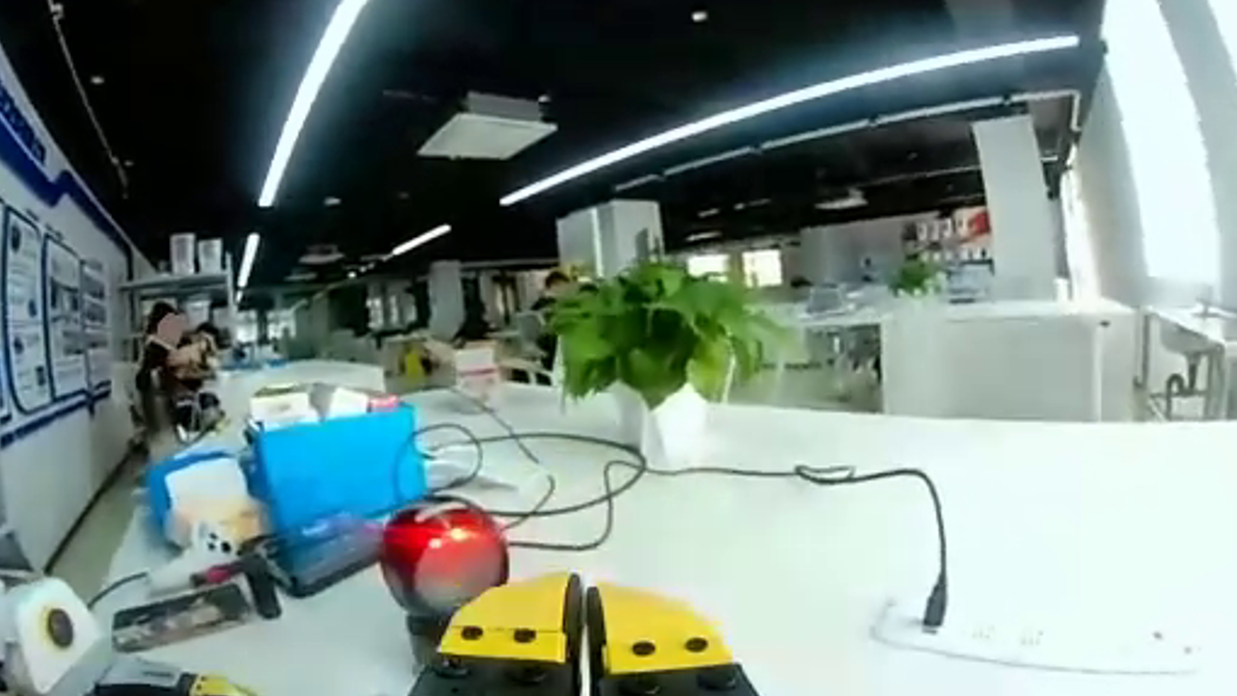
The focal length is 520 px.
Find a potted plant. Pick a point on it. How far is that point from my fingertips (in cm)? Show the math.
Where the fingertips would meet: pixel (651, 542), depth ≈ 12.8 cm
Potted plant: pixel (656, 340), depth ≈ 73.0 cm
Ahead = object depth − fingertip depth = 73.0 − 12.8 = 60.2 cm
Right of the fingertips ≈ 5.6 cm
Down from the fingertips ≈ -4.3 cm
Straight-line distance = √(ahead² + right² + down²) = √(60.2² + 5.6² + (-4.3)²) = 60.6 cm
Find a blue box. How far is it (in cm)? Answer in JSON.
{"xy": [335, 461], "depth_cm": 55.9}
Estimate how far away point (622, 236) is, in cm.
528.8
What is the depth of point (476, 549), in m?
0.31
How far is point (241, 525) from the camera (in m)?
0.47
